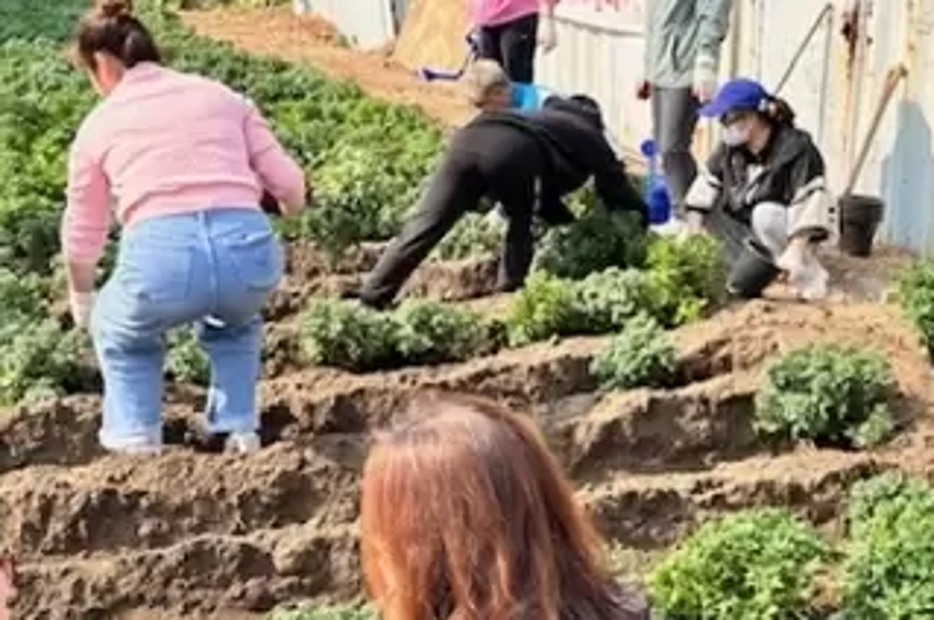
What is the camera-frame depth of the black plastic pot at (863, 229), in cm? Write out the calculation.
Edge pixels: (860, 193), (860, 257)
Real size parallel to the image plane: about 36.7 cm
Size in the image = 257 - 193 = 64 px
Focal length: about 1410 px
Distance = focal length * real size / size in the image = 1410 * 36.7 / 64 = 808.5 cm
